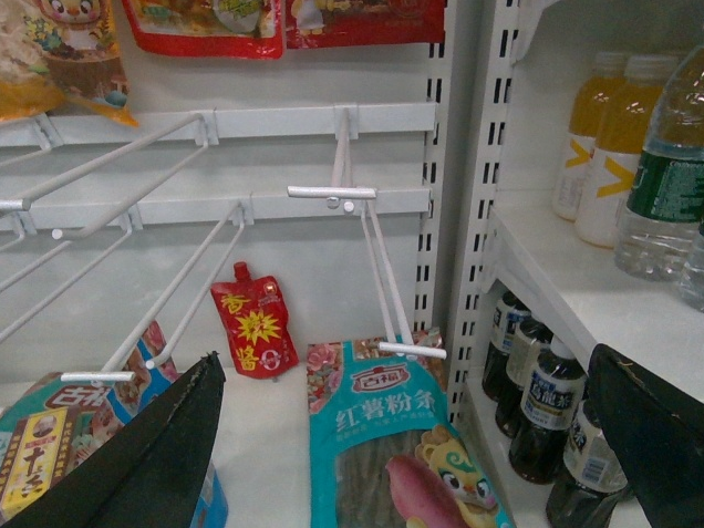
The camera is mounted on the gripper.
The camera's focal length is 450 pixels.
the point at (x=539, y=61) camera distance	50.1 centimetres
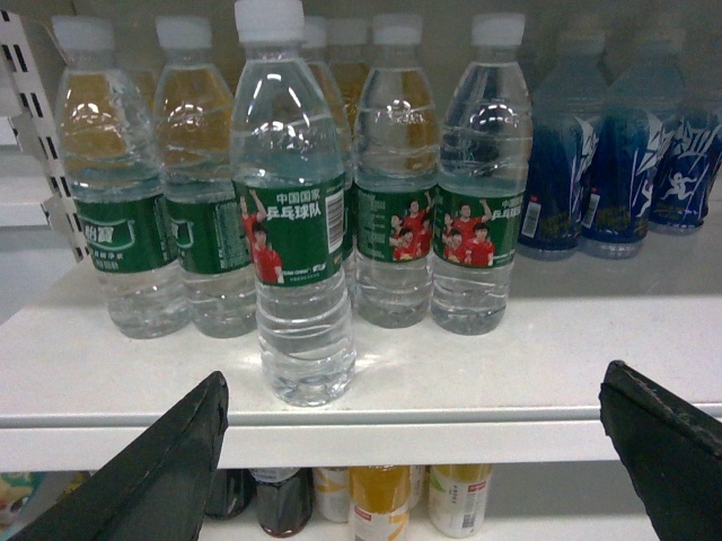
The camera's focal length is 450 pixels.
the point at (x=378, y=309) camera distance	36.9 centimetres
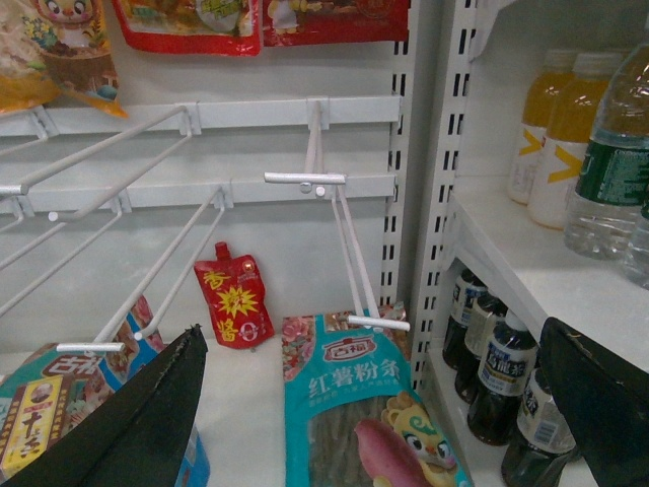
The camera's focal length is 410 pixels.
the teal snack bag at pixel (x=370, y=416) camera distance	48.5 centimetres
